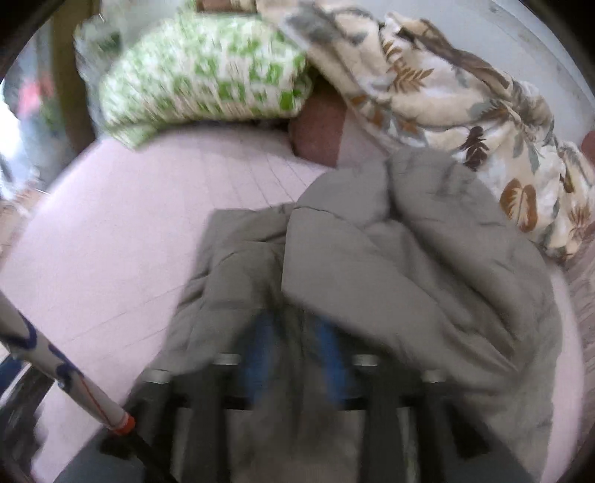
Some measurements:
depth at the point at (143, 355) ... 6.2 inches.
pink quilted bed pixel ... (123, 237)
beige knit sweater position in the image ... Not in this picture.
